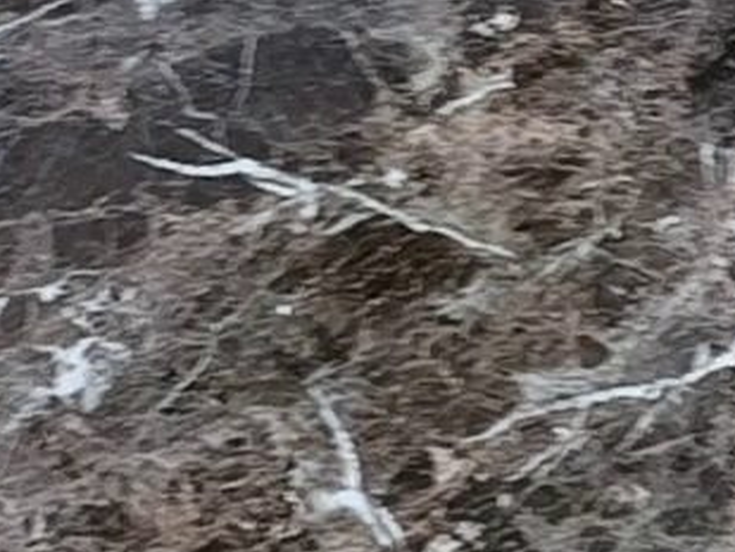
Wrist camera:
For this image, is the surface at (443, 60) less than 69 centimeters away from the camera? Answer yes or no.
Yes.

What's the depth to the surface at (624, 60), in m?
About 0.405 meters from the camera.

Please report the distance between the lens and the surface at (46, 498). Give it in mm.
Depth: 293 millimeters.

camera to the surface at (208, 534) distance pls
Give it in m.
Approximately 0.302 meters.

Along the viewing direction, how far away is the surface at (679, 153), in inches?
That's 15.5 inches.

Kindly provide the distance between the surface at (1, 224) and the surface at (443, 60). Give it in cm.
Approximately 21.6 centimeters.

